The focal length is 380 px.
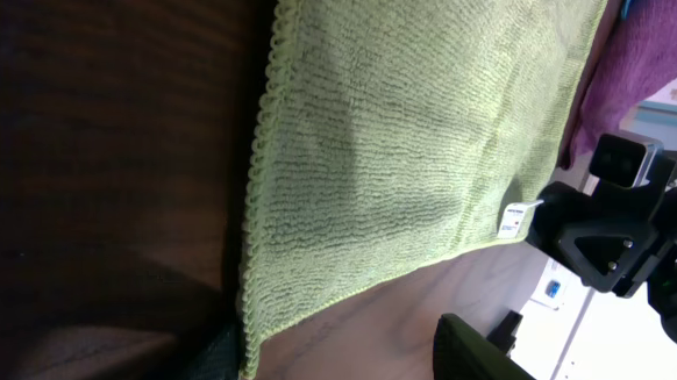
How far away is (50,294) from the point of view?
2.35 inches

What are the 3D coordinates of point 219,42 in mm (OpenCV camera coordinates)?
(-22, -27, 69)

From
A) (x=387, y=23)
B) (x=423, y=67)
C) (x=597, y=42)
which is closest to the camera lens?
(x=387, y=23)

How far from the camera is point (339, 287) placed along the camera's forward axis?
12.6 cm

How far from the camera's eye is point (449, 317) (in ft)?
0.294

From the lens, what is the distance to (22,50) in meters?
0.048

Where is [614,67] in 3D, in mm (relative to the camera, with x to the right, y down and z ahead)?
(310, -137, 426)

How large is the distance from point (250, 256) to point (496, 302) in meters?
0.470

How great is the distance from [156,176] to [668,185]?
1.304 ft

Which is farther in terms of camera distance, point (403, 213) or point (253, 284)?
point (403, 213)

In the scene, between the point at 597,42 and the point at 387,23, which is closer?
the point at 387,23

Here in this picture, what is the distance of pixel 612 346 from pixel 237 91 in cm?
390.8

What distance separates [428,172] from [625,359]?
12.754 ft

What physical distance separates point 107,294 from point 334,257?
6.4 cm

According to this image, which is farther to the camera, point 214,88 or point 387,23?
point 387,23

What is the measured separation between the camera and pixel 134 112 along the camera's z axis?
0.061m

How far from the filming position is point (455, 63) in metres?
0.140

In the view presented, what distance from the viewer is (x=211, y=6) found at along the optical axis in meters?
0.066

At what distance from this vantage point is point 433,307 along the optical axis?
9.73 inches

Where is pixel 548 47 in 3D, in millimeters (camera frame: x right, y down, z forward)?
(126, -86, 229)

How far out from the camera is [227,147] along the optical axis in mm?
78

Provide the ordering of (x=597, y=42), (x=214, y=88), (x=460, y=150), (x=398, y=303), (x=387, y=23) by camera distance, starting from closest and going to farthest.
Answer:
(x=214, y=88), (x=387, y=23), (x=460, y=150), (x=398, y=303), (x=597, y=42)
